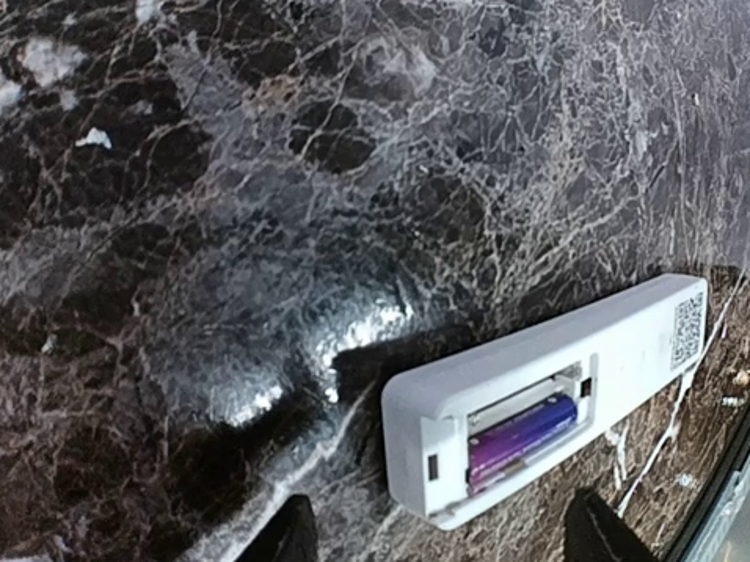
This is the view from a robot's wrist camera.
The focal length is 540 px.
1. How far forward until the jaws are level with the remote? (Unit: centimetres) Answer in JSON.
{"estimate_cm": 4.9}
2. How far should the hand move laterally to line up with the purple battery? (Unit: centimetres) Answer in JSON. Count left as positive.
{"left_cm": -2.1}
3. Measured only along the gripper's pointing direction, how far away from the fingertips is the purple battery? (Unit: centimetres) Answer in JSON.
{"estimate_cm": 3.3}
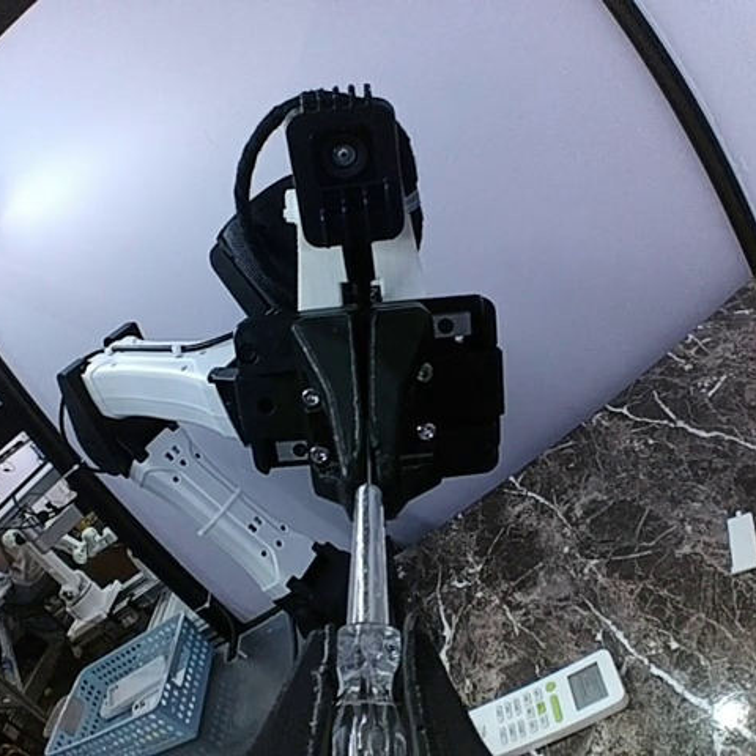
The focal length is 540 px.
4. How far forward until the jaws are level with the small flat white cover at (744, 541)? (Unit: centimetres) Answer in JSON.
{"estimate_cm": 20.9}
5. How far should the hand move laterally to line up with the small flat white cover? (Unit: centimetres) Answer in JSON. Use signs: + is left.
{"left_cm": -31.5}
